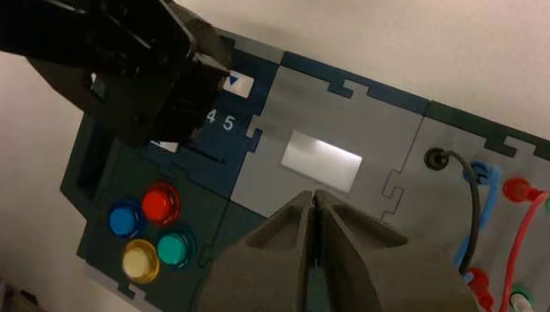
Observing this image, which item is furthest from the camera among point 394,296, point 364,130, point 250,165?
point 250,165

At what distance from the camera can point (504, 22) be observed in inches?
10.75

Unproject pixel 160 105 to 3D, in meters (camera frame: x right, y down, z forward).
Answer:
(-0.041, -0.018, 0.136)

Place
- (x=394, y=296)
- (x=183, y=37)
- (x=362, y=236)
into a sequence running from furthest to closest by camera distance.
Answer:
(x=183, y=37)
(x=362, y=236)
(x=394, y=296)

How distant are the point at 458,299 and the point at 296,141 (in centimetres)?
18.3

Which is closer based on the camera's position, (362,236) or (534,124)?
(362,236)

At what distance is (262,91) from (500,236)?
0.168m

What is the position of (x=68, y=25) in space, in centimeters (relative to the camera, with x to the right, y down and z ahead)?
(-8.2, -5.2, 15.1)

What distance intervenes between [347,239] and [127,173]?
243mm

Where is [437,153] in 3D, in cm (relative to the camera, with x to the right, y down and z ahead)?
(9.3, -0.2, 21.2)

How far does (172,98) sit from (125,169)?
0.182 m

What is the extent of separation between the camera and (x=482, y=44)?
0.279 metres

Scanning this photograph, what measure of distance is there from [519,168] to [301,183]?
126 mm

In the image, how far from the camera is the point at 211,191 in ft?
0.893

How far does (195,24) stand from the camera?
0.191 meters

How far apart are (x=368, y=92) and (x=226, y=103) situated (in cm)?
9.8

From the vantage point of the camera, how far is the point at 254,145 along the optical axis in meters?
0.258

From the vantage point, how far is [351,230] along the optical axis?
0.331ft

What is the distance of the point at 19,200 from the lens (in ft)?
1.522

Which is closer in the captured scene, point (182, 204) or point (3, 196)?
point (182, 204)

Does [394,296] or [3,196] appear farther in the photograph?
[3,196]

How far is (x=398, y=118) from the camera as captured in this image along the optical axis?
0.734 ft

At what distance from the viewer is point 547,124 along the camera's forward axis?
26.4cm
